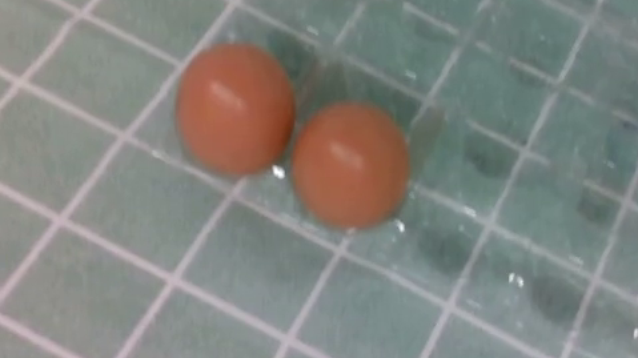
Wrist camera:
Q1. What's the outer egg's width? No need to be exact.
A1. Just about 42 millimetres.

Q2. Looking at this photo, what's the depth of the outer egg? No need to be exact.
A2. Around 281 millimetres.

